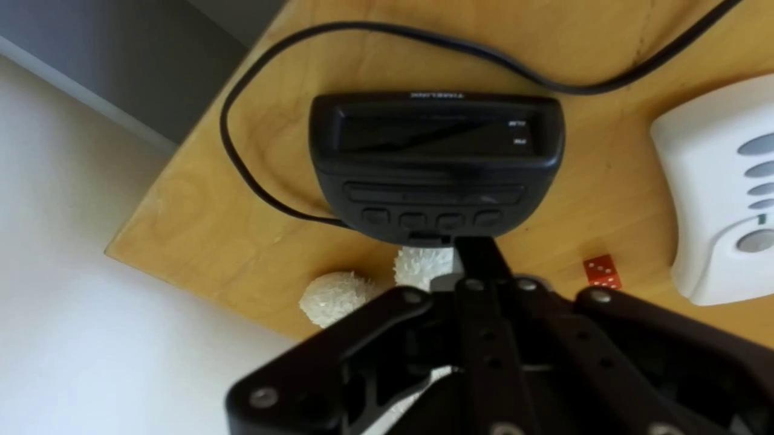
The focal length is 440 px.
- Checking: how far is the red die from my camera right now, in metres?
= 0.253
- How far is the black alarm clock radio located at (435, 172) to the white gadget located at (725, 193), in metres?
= 0.118
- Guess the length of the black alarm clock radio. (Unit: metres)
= 0.090
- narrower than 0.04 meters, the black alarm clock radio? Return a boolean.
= False
